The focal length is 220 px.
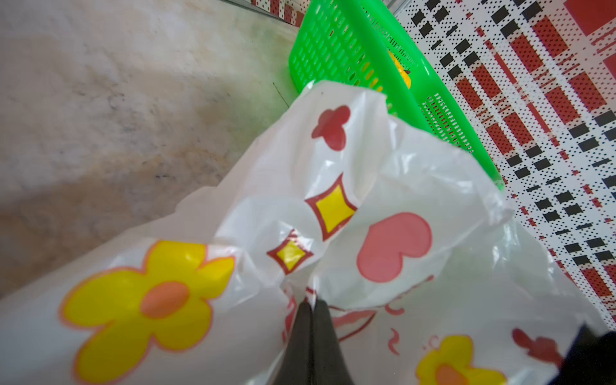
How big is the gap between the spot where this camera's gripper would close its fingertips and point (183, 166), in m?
0.101

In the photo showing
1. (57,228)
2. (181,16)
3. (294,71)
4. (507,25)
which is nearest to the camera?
(57,228)

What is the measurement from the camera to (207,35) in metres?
0.188

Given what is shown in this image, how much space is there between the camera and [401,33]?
333mm

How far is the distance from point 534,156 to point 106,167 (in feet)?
2.212

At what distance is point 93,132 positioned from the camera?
10.3 centimetres

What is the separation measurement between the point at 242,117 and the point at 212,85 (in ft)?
0.101

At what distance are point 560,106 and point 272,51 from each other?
55.0cm

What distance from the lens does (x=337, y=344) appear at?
7.1 centimetres

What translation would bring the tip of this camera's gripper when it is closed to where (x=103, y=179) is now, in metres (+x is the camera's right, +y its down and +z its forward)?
(-0.094, -0.055, 0.002)

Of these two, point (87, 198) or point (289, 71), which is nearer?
point (87, 198)

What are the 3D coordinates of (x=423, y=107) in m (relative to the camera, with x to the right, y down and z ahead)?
(0.232, -0.158, 0.443)

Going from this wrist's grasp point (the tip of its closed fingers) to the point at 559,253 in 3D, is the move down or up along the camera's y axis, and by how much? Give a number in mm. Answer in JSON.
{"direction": "down", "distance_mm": 84}

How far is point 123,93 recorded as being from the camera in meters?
0.120

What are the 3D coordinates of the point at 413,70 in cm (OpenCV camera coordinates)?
(19.4, -21.3, 40.9)

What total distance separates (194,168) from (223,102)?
6.2 centimetres

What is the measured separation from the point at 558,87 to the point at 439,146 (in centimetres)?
55.9

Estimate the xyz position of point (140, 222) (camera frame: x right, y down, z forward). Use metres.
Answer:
(-0.079, 0.014, 0.099)

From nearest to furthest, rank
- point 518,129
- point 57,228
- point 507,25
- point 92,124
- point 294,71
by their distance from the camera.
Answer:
point 57,228 < point 92,124 < point 294,71 < point 507,25 < point 518,129

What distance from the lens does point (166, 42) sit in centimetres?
15.5

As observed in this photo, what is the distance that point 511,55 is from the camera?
427mm

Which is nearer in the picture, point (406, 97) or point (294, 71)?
point (406, 97)

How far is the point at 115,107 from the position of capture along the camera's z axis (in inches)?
4.47

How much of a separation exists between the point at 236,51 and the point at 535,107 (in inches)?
22.45

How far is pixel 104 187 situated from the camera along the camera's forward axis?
96mm

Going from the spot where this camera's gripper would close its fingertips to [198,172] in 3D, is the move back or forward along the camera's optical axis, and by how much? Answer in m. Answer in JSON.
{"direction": "forward", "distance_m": 0.033}
